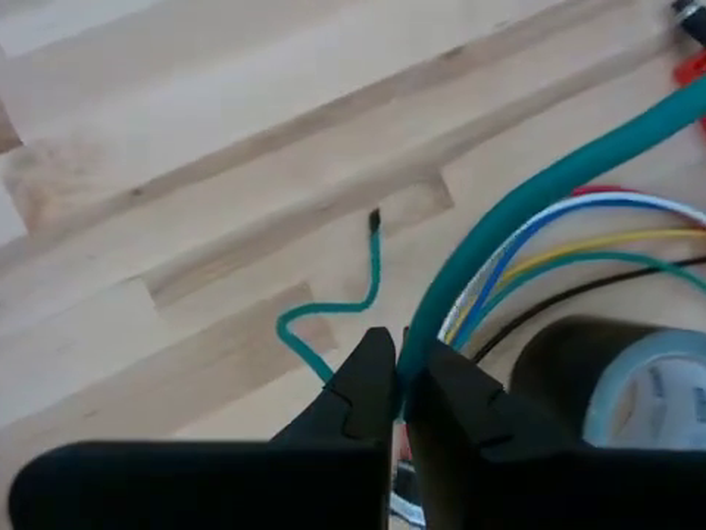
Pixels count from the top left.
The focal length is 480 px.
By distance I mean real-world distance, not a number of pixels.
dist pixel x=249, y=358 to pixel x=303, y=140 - 5.1 in
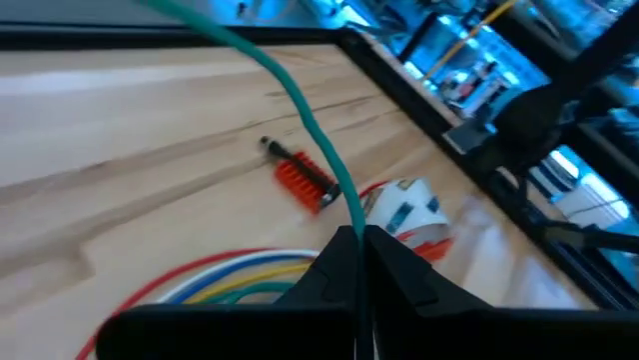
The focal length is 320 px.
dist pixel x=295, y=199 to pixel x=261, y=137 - 3.5 in
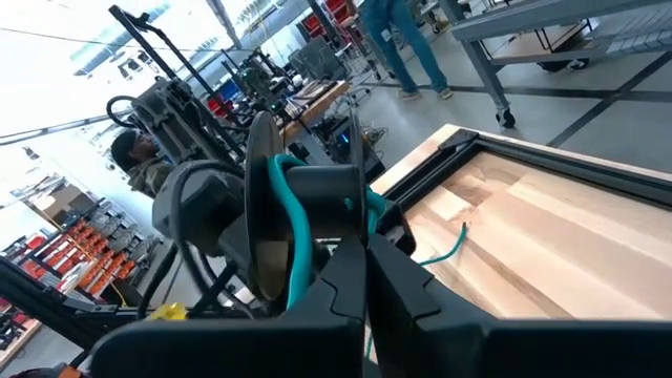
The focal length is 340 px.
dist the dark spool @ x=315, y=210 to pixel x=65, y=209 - 213.0 in
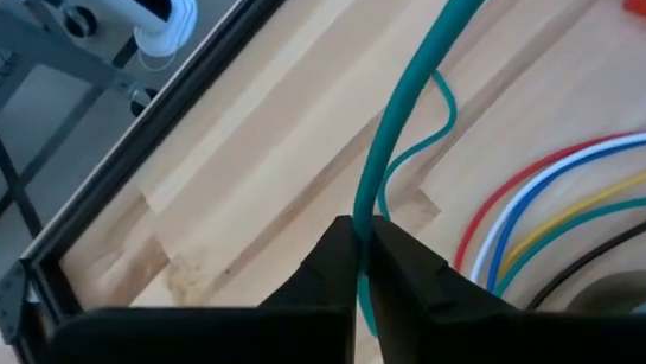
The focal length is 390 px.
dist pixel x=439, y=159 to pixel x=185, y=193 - 9.0 in
